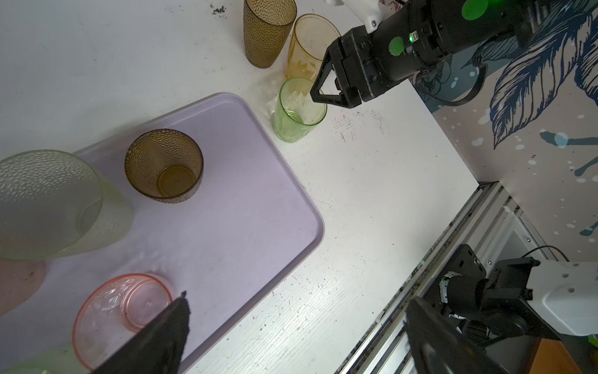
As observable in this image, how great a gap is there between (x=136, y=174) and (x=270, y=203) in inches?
6.71

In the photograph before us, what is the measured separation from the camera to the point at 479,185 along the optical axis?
1.792 ft

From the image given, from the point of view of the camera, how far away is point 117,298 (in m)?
0.253

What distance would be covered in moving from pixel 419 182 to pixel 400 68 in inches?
11.81

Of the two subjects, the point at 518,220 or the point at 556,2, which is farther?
the point at 518,220

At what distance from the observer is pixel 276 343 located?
30.3 centimetres

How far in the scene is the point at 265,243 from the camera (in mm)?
325

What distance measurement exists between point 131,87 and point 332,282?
1.317 feet

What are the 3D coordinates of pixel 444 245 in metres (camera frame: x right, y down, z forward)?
(0.291, 0.108, 0.452)

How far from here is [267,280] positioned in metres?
0.314

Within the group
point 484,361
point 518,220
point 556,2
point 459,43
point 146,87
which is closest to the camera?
point 484,361

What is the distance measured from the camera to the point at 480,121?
1.677ft

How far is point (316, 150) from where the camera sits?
393 mm

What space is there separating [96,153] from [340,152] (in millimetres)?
359

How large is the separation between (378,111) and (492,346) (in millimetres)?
463

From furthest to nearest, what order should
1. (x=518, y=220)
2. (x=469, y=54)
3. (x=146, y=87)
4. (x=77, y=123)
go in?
(x=518, y=220), (x=469, y=54), (x=146, y=87), (x=77, y=123)

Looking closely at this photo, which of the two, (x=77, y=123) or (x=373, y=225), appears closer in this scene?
(x=77, y=123)

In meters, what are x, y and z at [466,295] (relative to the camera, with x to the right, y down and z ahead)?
(0.267, 0.162, 0.362)

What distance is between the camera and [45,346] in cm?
22.8

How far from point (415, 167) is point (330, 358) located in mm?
362

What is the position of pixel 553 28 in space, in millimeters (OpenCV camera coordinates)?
(415, -242, 359)

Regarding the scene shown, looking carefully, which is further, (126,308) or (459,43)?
(126,308)

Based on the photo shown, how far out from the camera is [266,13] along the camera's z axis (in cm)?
35.7
